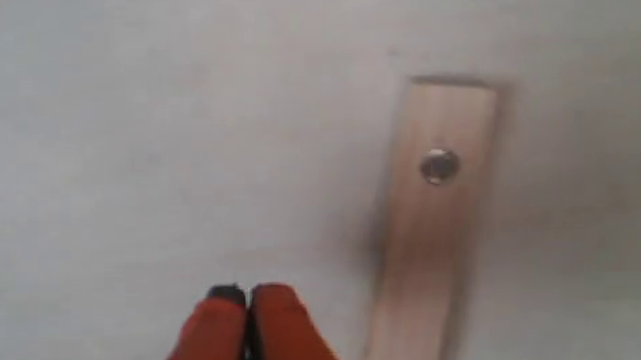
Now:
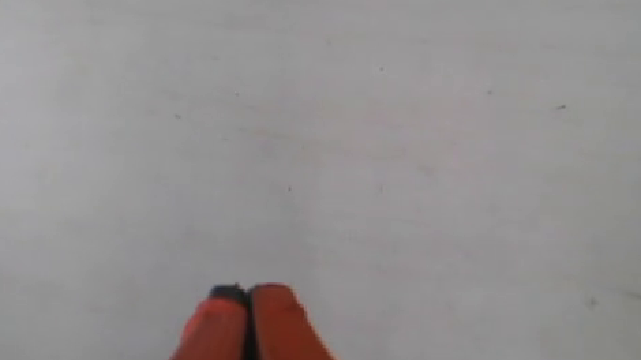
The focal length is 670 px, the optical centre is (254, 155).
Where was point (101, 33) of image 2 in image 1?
out of view
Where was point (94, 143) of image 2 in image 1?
[270, 126]
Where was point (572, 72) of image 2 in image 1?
out of view
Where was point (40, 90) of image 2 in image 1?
[159, 66]
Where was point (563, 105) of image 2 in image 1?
out of view
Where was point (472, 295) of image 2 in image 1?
out of view
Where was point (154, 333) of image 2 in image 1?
out of view
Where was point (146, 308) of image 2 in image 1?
[399, 332]
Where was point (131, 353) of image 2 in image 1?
out of view
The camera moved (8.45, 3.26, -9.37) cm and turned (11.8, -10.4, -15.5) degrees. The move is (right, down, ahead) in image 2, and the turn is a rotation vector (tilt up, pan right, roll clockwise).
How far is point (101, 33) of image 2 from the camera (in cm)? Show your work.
Match in image 1: out of view, so can't triangulate
Depth: about 23.7 cm
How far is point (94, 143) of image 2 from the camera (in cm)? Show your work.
Match in image 1: (270, 126)
Lens distortion: small
Corrected for the turn = (270, 126) rotated by (-11.8, 10.4, 15.5) degrees = (382, 287)
Shift in x = 382 - 94 = 288 px
Pixels from centre = 382 - 254 = 128 px
Depth = (focal length * move right - pixels from centre * move ahead) / shift = (670 * 8.45 - 128 * (-9.37)) / 288 = (5661.5 - (-1199.36)) / 288 = 6860.86 / 288 = 23.8 cm
